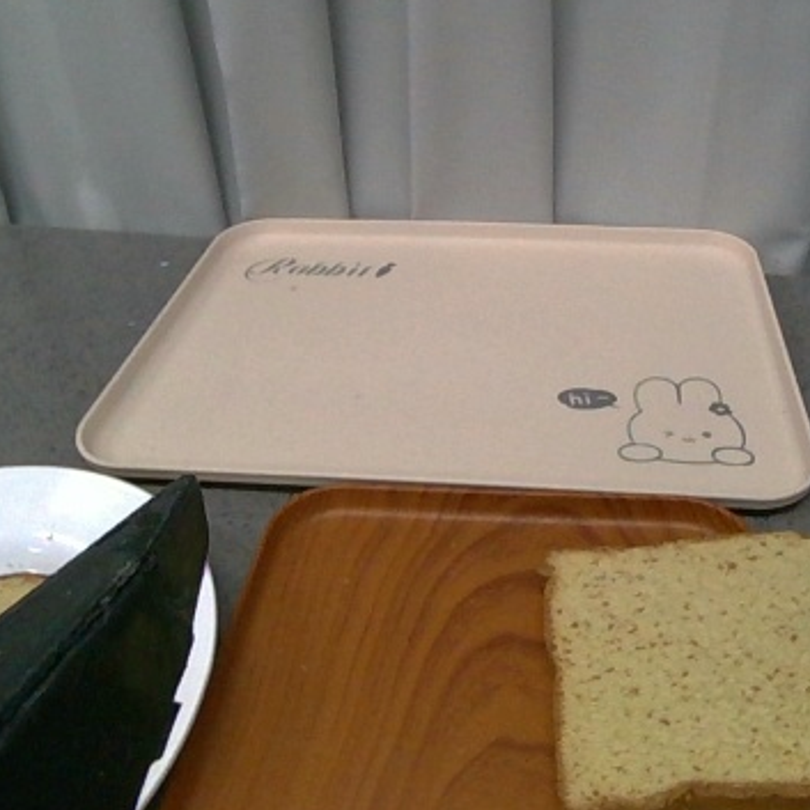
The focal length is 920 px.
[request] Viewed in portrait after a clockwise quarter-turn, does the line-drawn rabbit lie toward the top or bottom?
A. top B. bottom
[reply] B. bottom
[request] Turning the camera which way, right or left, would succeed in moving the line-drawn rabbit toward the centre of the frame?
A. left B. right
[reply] B. right
